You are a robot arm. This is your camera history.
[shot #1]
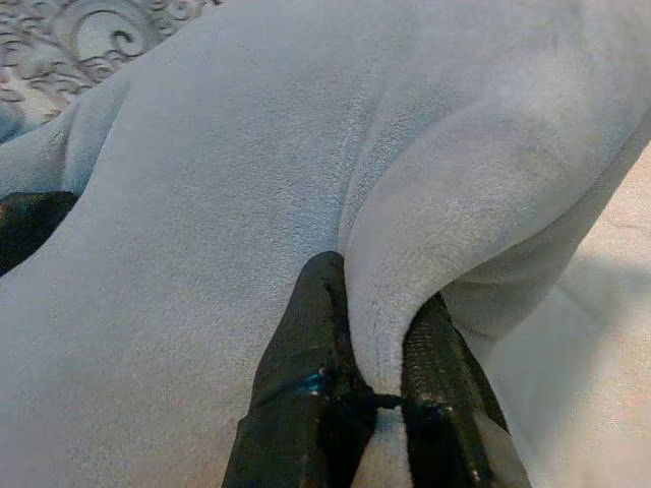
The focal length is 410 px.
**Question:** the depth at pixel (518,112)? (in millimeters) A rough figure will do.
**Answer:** 85 mm

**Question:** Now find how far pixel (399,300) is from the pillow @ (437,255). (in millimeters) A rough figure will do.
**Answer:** 10 mm

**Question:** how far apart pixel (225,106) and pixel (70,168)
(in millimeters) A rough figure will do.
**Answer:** 70 mm

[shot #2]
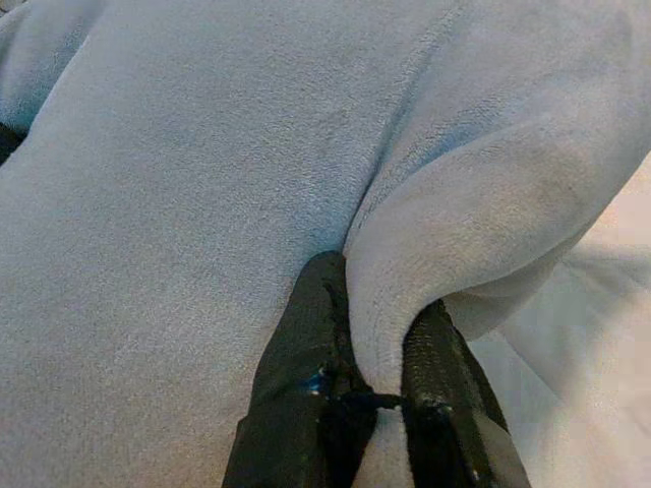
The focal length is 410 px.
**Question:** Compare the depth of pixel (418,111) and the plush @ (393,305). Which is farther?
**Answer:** Pixel (418,111)

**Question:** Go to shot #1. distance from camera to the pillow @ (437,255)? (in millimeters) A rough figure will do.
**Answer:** 67 mm

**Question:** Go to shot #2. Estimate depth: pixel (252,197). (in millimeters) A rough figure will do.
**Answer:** 102 mm

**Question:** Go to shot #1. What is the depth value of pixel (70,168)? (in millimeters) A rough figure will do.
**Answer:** 149 mm

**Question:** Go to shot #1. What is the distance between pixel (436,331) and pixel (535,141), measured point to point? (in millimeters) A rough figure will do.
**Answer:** 44 mm

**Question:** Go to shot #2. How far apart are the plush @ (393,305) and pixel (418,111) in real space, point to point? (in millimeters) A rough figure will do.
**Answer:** 55 mm

